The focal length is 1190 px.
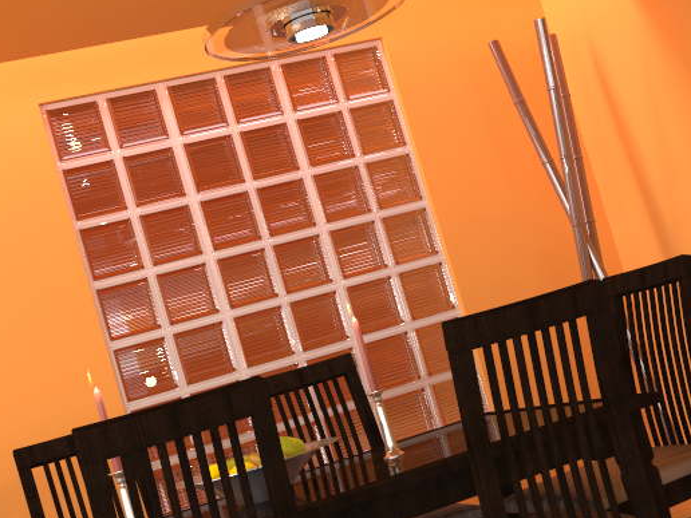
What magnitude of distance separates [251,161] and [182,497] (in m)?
1.00

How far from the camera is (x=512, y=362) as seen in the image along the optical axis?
3.67m

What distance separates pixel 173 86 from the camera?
11.4ft

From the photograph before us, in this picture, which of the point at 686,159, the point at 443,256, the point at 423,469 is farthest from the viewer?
the point at 443,256

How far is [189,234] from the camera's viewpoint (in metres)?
3.42

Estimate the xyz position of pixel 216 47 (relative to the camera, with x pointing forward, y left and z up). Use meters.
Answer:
(2.43, 0.26, 0.43)

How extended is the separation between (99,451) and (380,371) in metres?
2.01

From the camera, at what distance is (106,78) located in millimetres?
3403

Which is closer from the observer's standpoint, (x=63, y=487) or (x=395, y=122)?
(x=63, y=487)

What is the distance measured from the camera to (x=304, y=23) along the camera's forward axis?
7.81ft

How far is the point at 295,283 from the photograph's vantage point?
138 inches

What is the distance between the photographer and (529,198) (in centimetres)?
379

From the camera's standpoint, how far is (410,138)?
12.2ft

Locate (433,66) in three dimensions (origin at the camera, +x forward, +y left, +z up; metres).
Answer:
(3.76, -0.27, 0.60)

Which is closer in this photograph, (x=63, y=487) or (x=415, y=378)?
(x=63, y=487)

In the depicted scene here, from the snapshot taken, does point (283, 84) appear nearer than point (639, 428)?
No

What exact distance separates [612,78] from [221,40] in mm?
1679

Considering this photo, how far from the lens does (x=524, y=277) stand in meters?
3.74

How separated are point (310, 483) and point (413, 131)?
1667 millimetres

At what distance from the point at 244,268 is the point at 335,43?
0.77m

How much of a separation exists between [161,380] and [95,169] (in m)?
0.63

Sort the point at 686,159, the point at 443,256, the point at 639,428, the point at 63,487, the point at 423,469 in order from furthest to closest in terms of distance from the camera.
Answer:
the point at 443,256
the point at 686,159
the point at 63,487
the point at 639,428
the point at 423,469

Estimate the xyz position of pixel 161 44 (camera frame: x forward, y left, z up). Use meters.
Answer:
(3.48, 0.54, 0.63)
